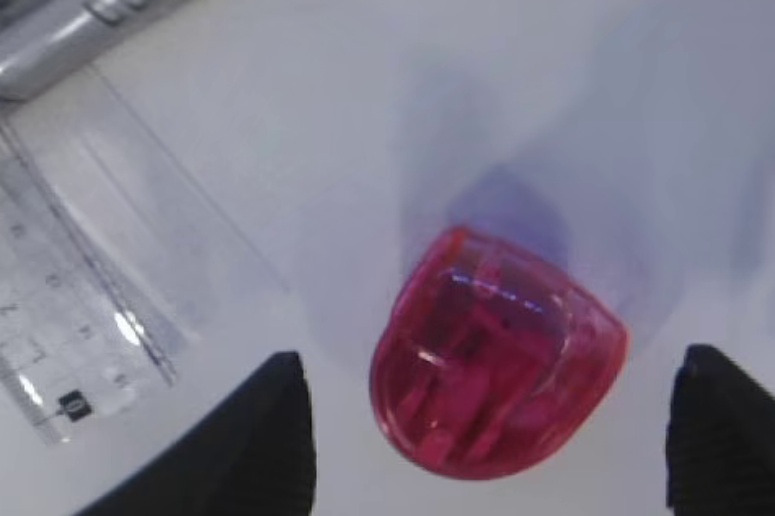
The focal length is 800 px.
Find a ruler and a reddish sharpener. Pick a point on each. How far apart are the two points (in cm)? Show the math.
Ruler: pixel (56, 329), depth ≈ 13.6 cm
Reddish sharpener: pixel (498, 353), depth ≈ 13.2 cm
Gap in the image plane ≈ 7.4 cm
Depth gap = 13.6 - 13.2 = 0.4 cm
Distance = sqrt(gap in the image plane^2 + depth gap^2) = sqrt(7.4^2 + 0.4^2) = 7.4 cm
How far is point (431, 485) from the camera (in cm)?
16.1
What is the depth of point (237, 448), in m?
0.09
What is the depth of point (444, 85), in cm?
13.1
